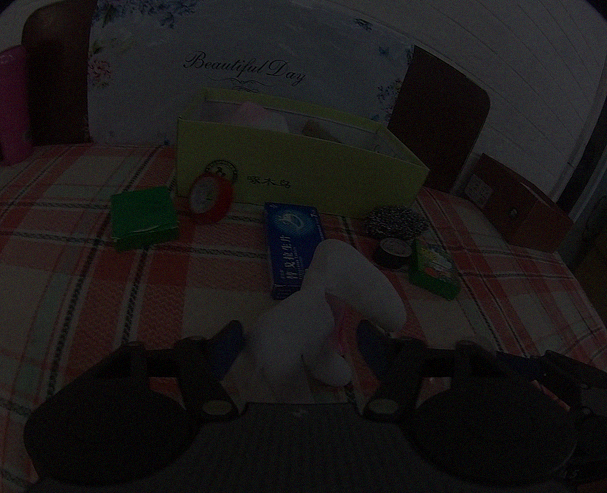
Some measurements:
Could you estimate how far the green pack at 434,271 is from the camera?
I'd estimate 28.1 cm.

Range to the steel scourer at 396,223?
Maybe 30.1 cm.

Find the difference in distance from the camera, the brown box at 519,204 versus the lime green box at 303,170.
The brown box at 519,204 is 12.8 cm farther back.

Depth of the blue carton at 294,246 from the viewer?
24.5 cm or so.

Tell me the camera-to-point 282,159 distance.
26.6 cm, roughly.

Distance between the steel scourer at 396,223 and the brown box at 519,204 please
Looks like 33.3 cm.

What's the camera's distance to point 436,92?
It's 38.3 cm away.

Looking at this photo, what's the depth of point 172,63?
I'd estimate 29.3 cm.

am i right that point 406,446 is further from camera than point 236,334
No

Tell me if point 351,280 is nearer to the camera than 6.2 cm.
No

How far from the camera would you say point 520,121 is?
45.1 cm.

